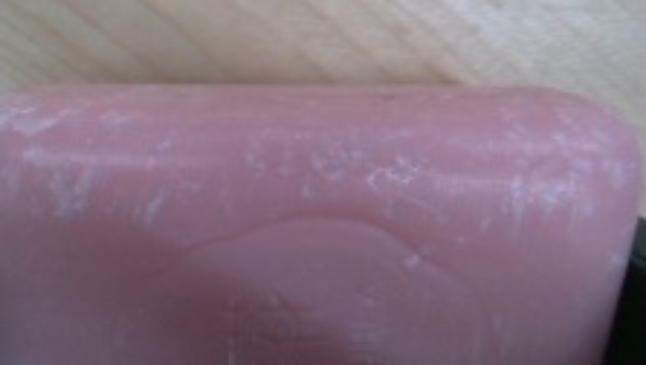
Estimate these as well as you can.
**Distance of the point at <525, 128> relative to the point at <511, 346>? [inches] Round it. Don't use digits.**
one inch

**In this image, is the pink soap bar seen at <296, 288> over 2 inches away from the camera? Write 1 for yes and 0 for no. If it isn't there, say "not visible".**
1

